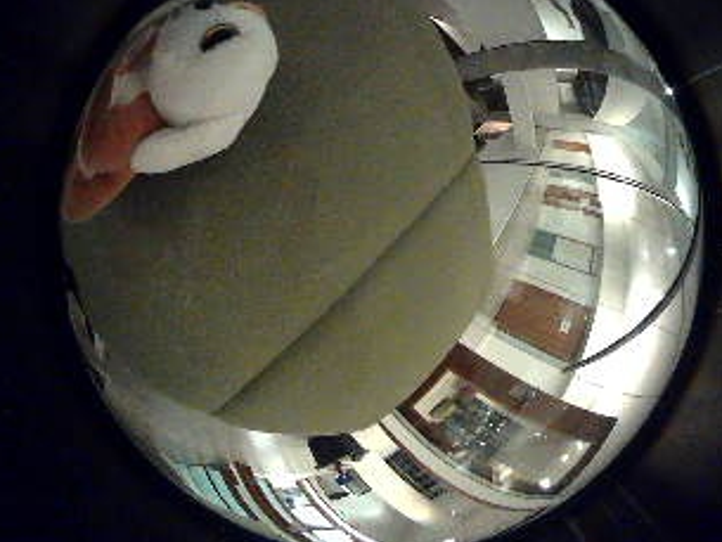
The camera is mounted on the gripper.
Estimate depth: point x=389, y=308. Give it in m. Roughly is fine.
0.27
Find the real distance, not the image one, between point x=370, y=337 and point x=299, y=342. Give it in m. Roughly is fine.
0.11
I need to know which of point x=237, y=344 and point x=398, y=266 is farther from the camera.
point x=398, y=266
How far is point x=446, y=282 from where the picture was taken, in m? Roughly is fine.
0.34
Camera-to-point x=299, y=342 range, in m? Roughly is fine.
0.21
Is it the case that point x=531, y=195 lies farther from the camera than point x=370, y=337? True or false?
true
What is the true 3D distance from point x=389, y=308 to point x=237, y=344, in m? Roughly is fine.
0.20
